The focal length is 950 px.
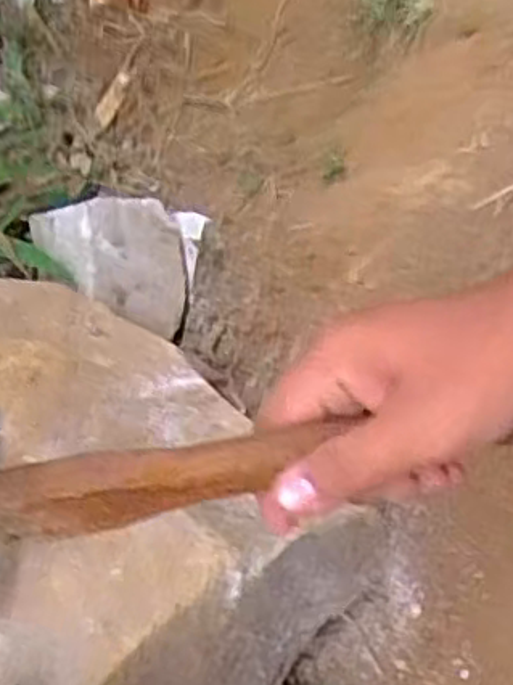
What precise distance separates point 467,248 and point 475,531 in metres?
0.17

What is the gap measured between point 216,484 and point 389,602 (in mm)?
227

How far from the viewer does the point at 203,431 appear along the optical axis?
49.9 cm

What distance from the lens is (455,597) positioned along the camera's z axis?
0.55 meters

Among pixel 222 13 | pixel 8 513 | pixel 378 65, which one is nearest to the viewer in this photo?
pixel 8 513

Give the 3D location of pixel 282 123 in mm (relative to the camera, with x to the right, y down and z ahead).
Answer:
(18, -161, 722)

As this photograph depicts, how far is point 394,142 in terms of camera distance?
2.137ft

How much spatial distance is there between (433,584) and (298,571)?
11.9cm

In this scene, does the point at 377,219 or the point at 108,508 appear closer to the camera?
the point at 108,508

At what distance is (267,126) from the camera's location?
28.65 inches

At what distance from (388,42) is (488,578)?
39.5 centimetres

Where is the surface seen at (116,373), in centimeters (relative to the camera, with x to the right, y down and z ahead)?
(-7.6, 1.7, 51.3)

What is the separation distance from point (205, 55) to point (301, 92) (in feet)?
0.34

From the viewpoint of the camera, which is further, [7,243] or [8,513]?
[7,243]

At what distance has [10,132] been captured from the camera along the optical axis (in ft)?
2.40

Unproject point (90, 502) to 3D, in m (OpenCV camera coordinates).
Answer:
(-0.062, 0.060, 0.353)

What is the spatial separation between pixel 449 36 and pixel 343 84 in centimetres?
8.1

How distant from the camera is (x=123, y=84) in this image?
78.6 centimetres

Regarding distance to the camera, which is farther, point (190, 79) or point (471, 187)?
point (190, 79)

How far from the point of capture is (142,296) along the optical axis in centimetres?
61.3

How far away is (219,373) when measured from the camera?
2.071ft

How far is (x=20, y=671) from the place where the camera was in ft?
1.27

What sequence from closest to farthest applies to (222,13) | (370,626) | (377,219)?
(370,626) < (377,219) < (222,13)
